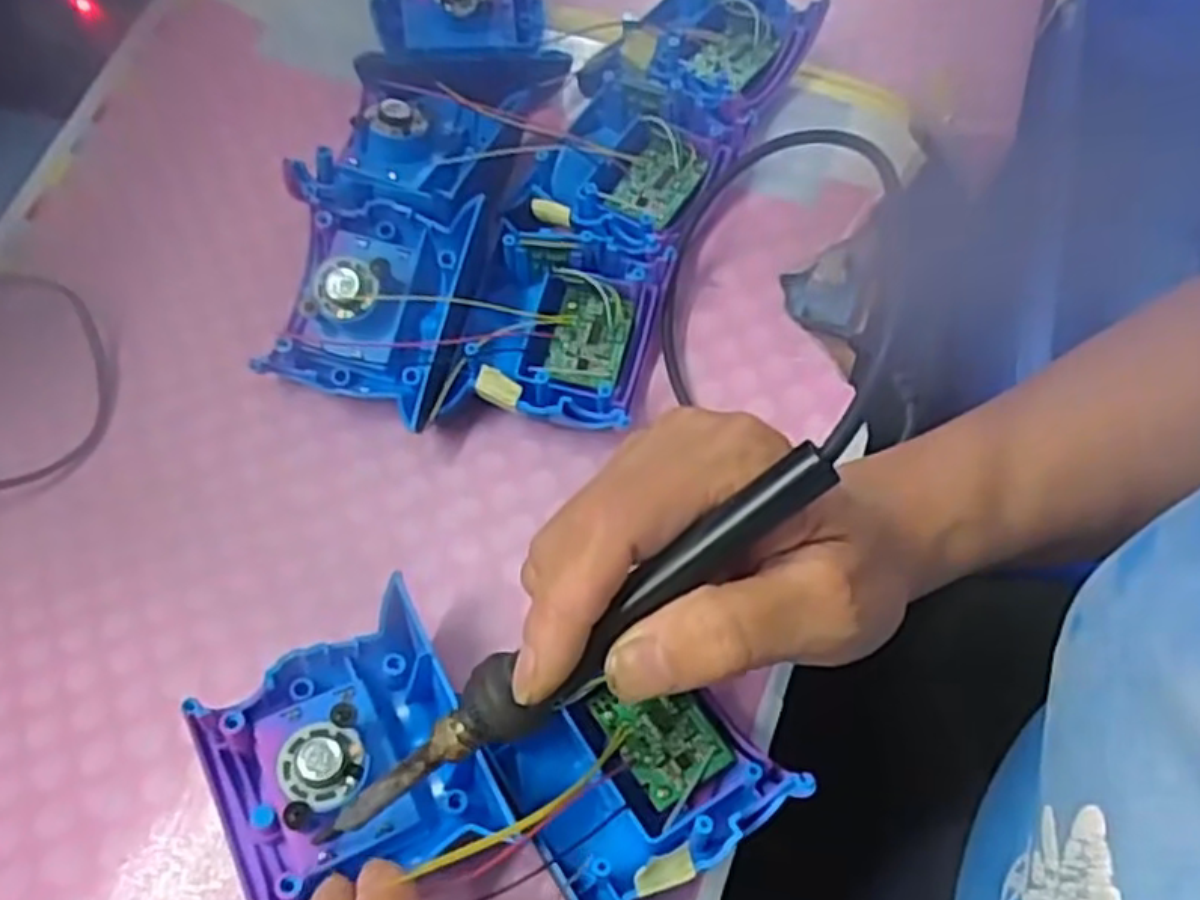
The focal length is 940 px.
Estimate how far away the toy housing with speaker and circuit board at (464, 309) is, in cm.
38.8
